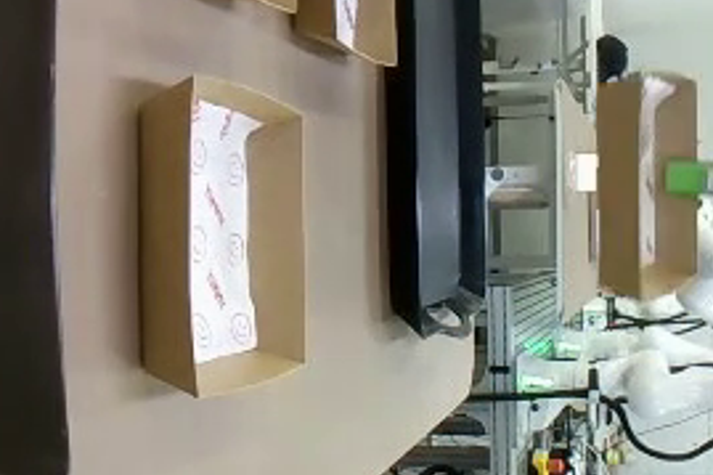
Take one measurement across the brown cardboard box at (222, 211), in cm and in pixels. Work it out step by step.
Real size ~ 15.9 cm
Edges: (222, 80), (222, 394)
Apparent size = 394 - 80 = 314 px
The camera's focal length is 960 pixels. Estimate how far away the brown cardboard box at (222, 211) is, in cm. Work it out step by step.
Distance from the camera = focal length * real size / apparent size = 960 * 15.9 / 314 = 48.6 cm
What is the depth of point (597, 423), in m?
3.23
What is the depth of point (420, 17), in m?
0.84
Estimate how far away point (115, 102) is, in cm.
39.0
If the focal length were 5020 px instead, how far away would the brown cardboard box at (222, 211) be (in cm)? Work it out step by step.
Distance from the camera = focal length * real size / apparent size = 5020 * 15.9 / 314 = 254.2 cm
